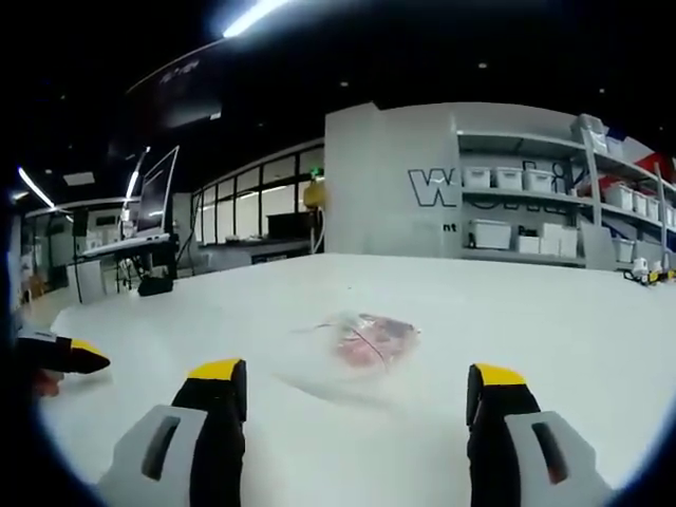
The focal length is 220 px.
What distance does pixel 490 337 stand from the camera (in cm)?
21.1

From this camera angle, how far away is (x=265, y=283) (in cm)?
51.0

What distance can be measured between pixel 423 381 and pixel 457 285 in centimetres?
34.7

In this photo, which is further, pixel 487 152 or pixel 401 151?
pixel 401 151

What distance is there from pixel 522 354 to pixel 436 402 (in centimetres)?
11.8

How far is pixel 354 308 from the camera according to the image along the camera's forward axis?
341mm

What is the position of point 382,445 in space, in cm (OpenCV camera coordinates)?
(1.9, 10.6, 9.8)

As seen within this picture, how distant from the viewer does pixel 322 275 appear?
0.609 metres

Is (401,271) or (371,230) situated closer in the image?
(401,271)

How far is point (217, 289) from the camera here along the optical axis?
0.443 metres

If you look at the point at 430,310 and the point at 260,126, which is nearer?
the point at 430,310

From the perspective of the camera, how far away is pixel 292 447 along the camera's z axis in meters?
0.095

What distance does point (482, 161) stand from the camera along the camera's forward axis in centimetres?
203.9

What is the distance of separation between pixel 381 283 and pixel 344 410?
14.94 inches

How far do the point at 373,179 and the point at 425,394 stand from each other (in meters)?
2.694

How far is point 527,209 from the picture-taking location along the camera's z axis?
6.290ft

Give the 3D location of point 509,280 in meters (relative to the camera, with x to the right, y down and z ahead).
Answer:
(0.410, 0.044, 0.468)

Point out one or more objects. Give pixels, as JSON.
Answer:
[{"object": "monitor", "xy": [158, 195]}, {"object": "resealable bag", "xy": [364, 343]}]
